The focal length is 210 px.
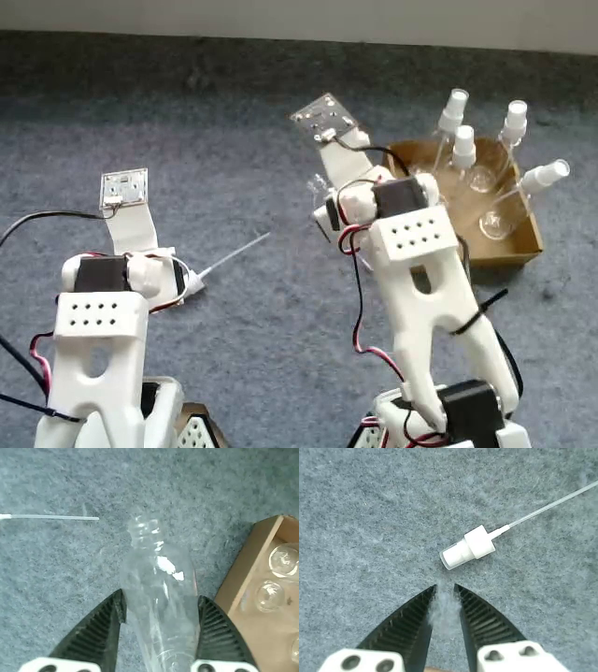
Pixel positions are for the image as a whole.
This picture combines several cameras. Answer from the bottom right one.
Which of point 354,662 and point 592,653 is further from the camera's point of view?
point 592,653

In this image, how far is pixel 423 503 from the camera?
173 mm

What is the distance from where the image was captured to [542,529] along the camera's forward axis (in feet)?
0.58

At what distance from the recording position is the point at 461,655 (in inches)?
7.83

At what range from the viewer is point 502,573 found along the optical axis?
0.18m

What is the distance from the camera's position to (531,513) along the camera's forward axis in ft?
0.57

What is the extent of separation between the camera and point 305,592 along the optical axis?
0.616ft

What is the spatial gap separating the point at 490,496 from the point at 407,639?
129 mm

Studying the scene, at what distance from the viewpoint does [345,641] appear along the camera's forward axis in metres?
0.20

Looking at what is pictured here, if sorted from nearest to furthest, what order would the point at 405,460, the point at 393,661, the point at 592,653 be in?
the point at 393,661, the point at 405,460, the point at 592,653

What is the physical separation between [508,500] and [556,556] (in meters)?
0.07

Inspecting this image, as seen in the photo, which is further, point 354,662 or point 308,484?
point 308,484

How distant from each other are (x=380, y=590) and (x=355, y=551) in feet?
0.13

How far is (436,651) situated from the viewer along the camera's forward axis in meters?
0.20

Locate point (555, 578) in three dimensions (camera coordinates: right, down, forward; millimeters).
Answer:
(94, 16, 186)

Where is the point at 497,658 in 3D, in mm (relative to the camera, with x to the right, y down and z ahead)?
(17, 35, 75)

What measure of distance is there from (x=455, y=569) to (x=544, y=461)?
0.11 m

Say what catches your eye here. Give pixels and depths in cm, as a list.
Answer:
- tabletop (355, 503): 17.3 cm
